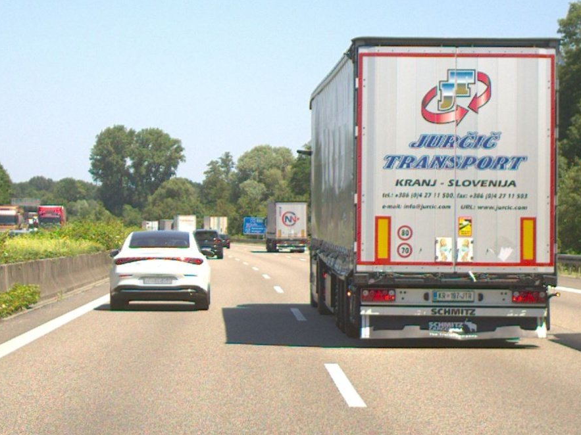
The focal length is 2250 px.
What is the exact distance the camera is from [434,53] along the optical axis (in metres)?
27.2

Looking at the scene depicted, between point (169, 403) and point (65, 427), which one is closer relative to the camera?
point (65, 427)

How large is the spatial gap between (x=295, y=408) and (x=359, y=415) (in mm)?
931

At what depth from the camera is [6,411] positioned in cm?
1865

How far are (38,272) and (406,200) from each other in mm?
17512

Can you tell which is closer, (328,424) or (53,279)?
(328,424)

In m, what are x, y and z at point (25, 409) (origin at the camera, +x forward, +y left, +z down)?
(18.71, 2.21, 1.59)

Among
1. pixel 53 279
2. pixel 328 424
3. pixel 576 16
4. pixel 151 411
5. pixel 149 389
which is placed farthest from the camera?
pixel 53 279

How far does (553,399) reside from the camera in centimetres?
2024

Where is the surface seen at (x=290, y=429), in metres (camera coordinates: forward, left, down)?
(16.95, 0.00, 1.58)

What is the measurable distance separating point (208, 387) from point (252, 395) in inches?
47.8

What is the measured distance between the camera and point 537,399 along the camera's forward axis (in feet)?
66.3

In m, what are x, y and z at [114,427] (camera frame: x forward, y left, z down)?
(17.19, 1.34, 1.60)

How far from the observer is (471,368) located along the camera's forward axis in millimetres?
24666

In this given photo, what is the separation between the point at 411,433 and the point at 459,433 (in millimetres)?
366

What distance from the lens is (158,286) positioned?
38742mm

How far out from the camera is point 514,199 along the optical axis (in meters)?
27.1

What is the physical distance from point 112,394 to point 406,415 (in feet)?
11.1

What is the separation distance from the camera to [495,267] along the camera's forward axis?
27.1 metres

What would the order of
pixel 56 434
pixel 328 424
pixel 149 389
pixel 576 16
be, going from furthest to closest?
1. pixel 576 16
2. pixel 149 389
3. pixel 328 424
4. pixel 56 434

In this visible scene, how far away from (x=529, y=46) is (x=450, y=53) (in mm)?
957

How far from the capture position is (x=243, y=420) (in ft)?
58.7

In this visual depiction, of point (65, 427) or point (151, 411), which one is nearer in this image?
point (65, 427)
